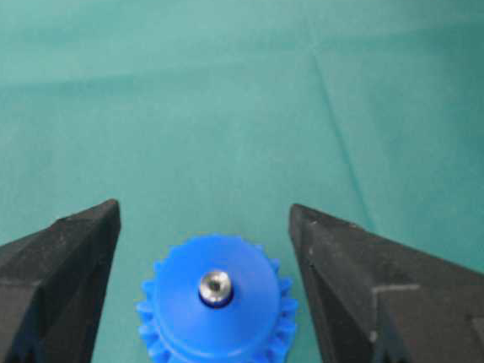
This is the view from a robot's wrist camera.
* **viewer distance to the hub (cm):** 20
